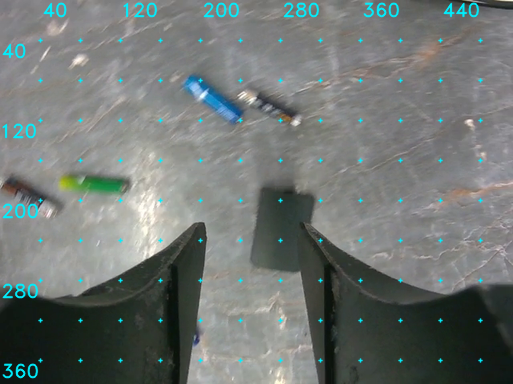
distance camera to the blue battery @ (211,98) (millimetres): 201
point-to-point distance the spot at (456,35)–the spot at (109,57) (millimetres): 229
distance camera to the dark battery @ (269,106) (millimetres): 202
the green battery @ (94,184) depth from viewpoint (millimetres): 211
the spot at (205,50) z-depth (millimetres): 205
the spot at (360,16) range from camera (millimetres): 202
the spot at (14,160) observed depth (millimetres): 217
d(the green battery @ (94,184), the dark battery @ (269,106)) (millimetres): 128
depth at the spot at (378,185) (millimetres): 219
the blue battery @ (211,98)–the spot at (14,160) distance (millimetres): 146
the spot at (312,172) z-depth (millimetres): 217
